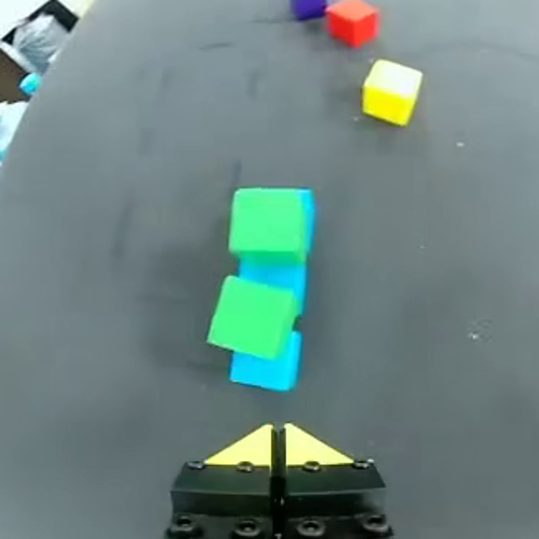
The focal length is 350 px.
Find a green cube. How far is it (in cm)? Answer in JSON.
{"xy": [252, 323], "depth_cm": 14.5}
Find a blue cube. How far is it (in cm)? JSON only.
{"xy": [267, 372], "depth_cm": 17.0}
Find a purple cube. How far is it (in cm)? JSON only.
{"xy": [303, 4], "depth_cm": 22.4}
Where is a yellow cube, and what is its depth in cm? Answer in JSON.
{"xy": [391, 86], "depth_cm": 18.4}
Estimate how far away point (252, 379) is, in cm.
17.1
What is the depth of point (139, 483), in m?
0.20
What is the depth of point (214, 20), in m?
0.26
